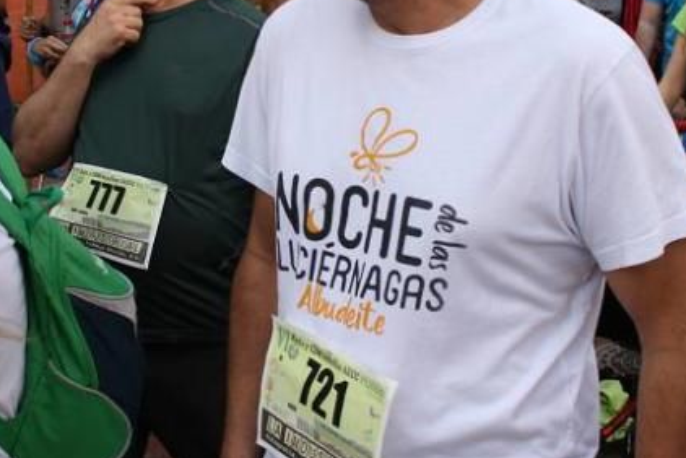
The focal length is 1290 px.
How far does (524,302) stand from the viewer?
1.72 meters

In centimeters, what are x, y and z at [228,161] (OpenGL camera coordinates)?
(-19, 11, -210)

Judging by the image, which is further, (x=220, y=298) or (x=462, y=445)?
(x=220, y=298)

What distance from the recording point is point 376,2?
1.78m

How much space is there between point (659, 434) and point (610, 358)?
2.50 metres

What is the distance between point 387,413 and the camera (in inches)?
68.5

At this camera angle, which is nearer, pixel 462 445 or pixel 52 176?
pixel 462 445

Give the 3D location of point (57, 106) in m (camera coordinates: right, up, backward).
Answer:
(-0.69, 0.30, -3.08)

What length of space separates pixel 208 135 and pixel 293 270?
3.59 ft

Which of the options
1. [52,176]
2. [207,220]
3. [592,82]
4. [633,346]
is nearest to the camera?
[592,82]

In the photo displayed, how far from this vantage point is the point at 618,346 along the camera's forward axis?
421 cm

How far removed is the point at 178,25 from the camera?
10.0 ft

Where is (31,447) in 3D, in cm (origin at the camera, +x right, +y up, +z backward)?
(-49, -35, -204)

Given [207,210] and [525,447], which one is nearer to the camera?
[525,447]

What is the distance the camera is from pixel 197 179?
9.67 feet

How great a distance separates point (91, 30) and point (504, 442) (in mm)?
1676

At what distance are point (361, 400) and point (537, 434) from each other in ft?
0.78

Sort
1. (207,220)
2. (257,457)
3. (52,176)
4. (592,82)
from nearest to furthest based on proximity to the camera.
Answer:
1. (592,82)
2. (257,457)
3. (207,220)
4. (52,176)

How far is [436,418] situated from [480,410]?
60mm

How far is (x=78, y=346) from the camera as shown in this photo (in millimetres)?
2086

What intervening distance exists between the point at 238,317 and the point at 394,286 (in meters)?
0.50

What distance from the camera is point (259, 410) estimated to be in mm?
2044

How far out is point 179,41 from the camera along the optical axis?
9.94 ft
